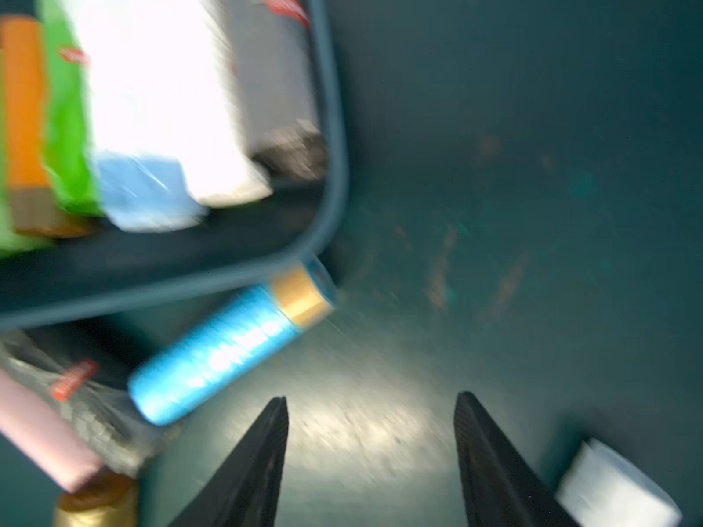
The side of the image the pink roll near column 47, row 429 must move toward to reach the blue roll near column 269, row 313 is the right.
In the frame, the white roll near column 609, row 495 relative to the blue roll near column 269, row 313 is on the right.
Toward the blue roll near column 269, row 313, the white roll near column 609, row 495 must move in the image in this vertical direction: up.
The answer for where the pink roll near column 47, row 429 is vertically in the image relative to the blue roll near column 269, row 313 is down.
